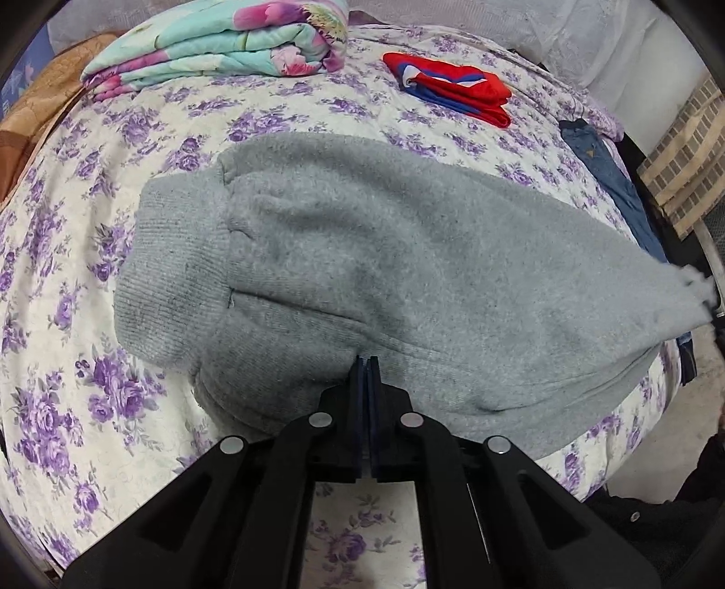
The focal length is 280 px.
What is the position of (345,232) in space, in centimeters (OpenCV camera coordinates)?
(-0.7, -3.2, 13.4)

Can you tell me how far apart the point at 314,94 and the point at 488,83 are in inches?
13.73

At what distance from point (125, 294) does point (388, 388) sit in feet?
0.384

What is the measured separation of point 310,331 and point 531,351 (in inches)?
5.73

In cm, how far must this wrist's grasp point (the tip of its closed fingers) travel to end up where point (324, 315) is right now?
3.3

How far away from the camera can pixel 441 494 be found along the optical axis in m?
0.051

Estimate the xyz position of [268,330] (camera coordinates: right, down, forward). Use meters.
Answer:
(-0.038, 0.013, 0.110)

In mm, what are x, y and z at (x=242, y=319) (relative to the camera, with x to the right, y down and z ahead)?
(-49, 9, 108)

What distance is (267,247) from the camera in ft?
0.371

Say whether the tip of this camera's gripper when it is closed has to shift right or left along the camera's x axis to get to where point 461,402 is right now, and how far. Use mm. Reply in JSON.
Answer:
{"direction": "right", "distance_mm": 57}

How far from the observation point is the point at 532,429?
152 mm

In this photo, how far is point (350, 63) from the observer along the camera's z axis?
1.162 ft

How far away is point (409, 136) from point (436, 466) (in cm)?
32.0

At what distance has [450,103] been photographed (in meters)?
0.351

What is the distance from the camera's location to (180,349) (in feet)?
0.333

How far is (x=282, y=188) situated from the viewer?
0.401 ft

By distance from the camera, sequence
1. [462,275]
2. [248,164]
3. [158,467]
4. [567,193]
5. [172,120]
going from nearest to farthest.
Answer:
[158,467]
[248,164]
[462,275]
[172,120]
[567,193]

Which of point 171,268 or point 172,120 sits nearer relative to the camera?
point 171,268

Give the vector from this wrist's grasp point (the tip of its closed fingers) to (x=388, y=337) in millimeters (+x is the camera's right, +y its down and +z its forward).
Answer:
(14, -16, 2)

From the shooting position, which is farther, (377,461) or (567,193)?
(567,193)

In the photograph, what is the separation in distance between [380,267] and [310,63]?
1.126ft

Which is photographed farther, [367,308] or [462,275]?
[462,275]

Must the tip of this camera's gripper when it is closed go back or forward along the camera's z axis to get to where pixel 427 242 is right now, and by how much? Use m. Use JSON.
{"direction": "forward", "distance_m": 0.027}

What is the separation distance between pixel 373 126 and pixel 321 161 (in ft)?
0.524

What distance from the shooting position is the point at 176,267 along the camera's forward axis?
0.098 m

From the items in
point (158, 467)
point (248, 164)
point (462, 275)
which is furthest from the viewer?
point (462, 275)

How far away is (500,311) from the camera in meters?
0.162
